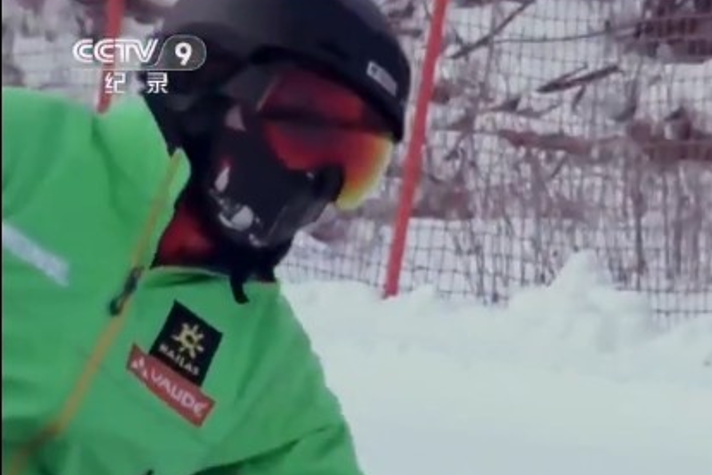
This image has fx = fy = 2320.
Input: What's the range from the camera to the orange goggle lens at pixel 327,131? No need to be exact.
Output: 201cm.
